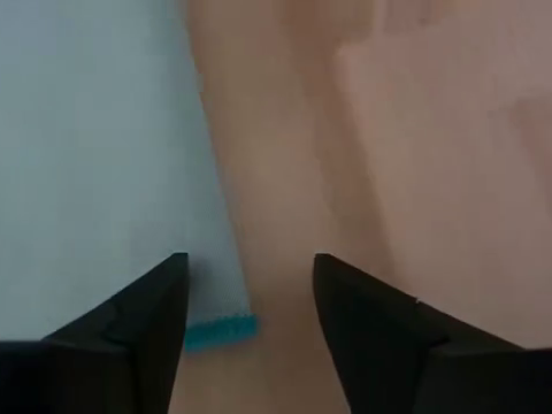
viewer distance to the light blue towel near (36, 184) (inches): 5.3
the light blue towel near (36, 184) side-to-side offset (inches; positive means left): 3.1
